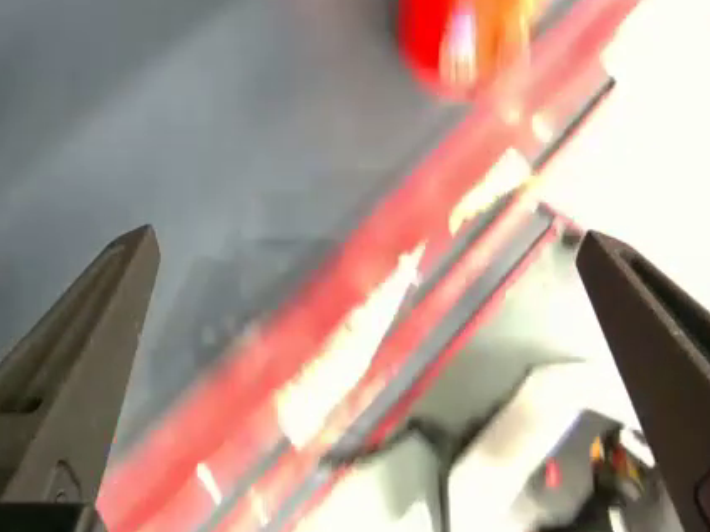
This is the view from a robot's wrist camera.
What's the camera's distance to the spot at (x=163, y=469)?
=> Approx. 21.9 cm.
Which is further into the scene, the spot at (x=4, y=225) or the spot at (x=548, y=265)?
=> The spot at (x=548, y=265).
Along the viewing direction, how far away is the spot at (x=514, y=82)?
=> Approx. 26.5 cm.
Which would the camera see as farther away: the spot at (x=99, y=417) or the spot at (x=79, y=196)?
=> The spot at (x=79, y=196).
